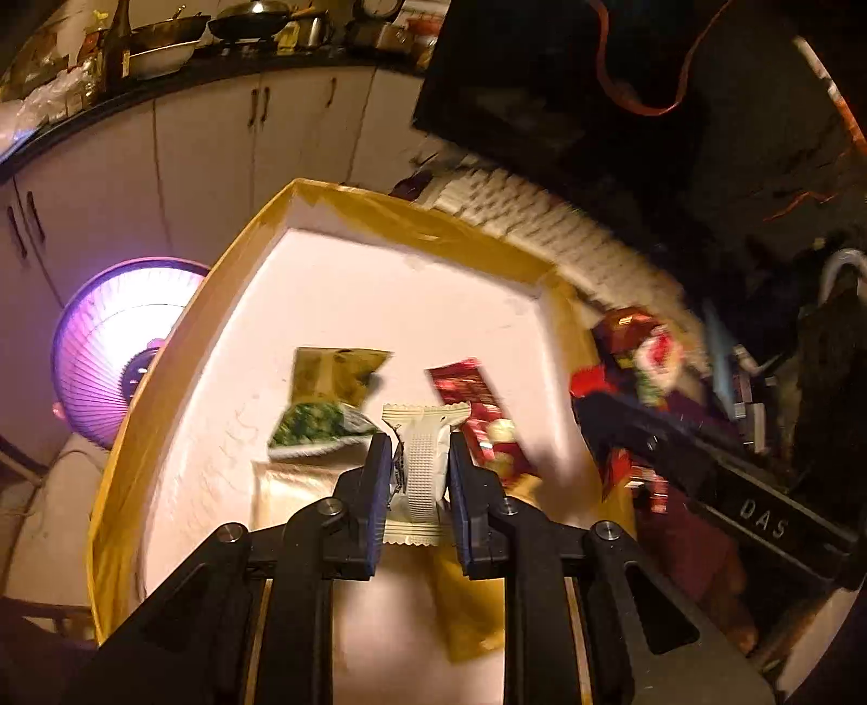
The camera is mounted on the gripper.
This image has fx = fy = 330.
- From the camera's view, does putting your hand on the right side of the green packet at x=314, y=427 and pushing move the green packet at x=314, y=427 toward the dark monitor?
[A] no
[B] yes
- [A] no
- When shrinking the frame from the left edge only, which survives the crop longest, the green packet at x=314, y=427 or the dark monitor?
[A] the green packet
[B] the dark monitor
- [B] the dark monitor
- When rendering a z-buffer whose values increase with distance from the camera, which has the smaller value, the dark monitor or the dark red packet at x=489, y=431?
[A] the dark red packet
[B] the dark monitor
- [A] the dark red packet
